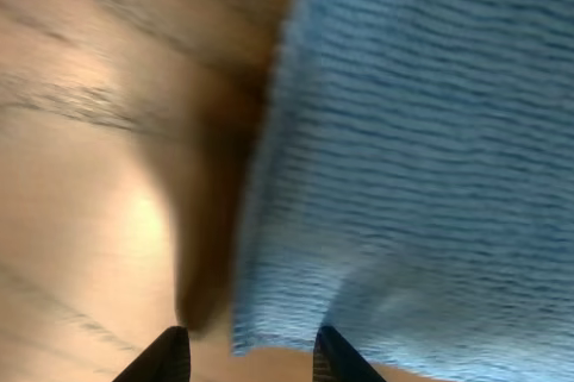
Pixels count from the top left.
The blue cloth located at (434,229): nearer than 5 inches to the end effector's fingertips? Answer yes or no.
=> Yes
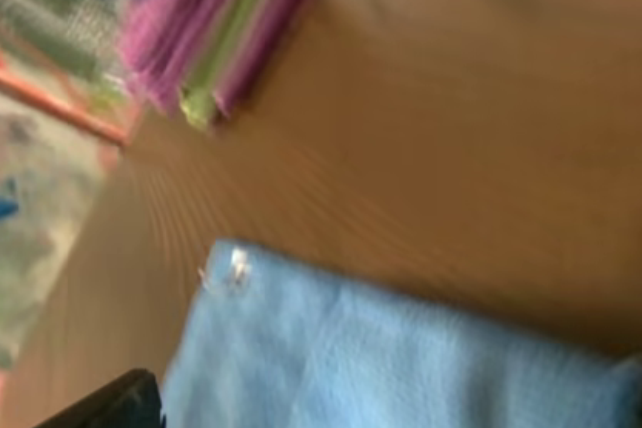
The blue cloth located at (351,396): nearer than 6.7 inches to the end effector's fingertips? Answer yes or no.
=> Yes
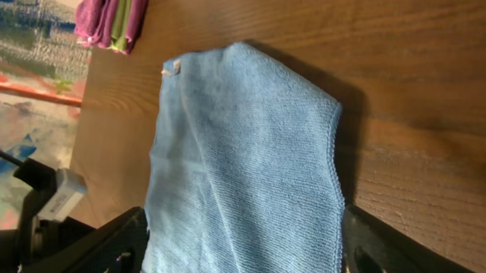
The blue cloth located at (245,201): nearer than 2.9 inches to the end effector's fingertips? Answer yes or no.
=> No
